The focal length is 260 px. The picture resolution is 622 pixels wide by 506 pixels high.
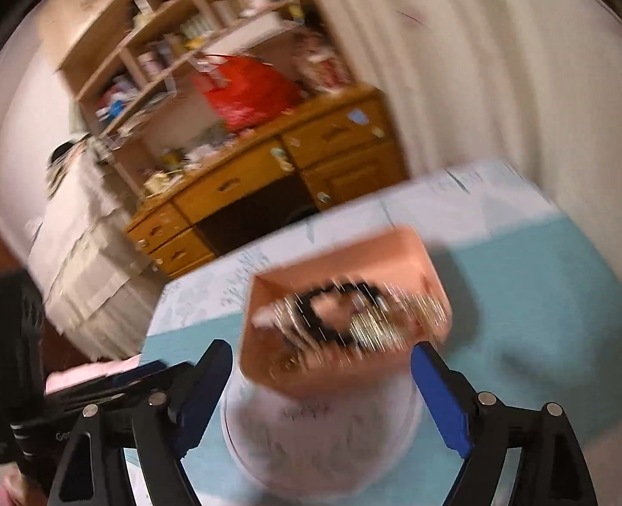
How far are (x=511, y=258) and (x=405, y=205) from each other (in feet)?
0.527

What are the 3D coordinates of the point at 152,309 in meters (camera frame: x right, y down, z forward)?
(-0.818, 0.270, 1.146)

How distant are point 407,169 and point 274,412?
86.9 cm

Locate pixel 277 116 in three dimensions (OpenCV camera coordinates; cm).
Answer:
(-13.5, -54.5, 93.9)

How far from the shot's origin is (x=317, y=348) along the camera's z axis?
19.2 cm

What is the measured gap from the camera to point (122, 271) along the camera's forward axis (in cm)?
103.4

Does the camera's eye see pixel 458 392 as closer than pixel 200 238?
Yes

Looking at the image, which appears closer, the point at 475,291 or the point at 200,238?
the point at 475,291

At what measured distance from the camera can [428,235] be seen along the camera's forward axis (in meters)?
0.279

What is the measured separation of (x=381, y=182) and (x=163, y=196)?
33.44 inches

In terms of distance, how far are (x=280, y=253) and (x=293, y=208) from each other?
38.51 inches

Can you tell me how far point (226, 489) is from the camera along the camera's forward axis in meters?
0.161

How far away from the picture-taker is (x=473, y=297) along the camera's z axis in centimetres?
20.2

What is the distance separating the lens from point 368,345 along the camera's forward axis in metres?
0.176

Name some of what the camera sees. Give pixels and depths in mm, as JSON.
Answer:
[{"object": "round white plate", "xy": [319, 446], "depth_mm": 170}]

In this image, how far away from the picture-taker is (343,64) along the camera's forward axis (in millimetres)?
871

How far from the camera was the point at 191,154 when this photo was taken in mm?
1072

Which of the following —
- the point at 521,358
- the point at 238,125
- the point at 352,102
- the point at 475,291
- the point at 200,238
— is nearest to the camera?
the point at 521,358
